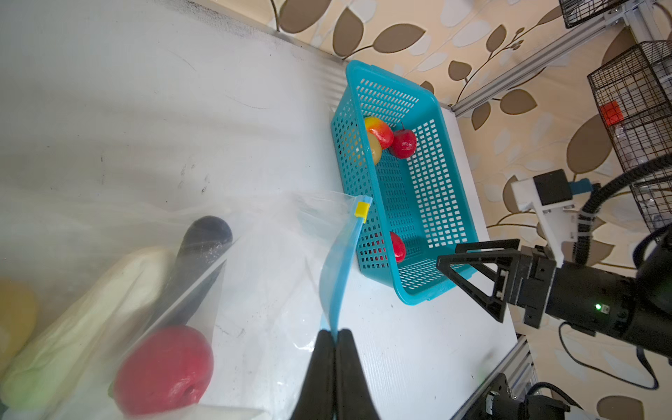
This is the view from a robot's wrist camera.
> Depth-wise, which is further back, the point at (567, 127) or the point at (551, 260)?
The point at (567, 127).
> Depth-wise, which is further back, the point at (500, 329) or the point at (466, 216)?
The point at (500, 329).
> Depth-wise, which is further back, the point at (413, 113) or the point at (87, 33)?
The point at (413, 113).
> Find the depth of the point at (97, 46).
26.5 cm.
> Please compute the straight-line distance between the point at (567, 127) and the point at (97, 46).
98.0 cm.
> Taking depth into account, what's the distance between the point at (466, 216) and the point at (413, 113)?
23.5 cm.
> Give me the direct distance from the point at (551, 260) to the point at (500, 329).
55.7 cm.
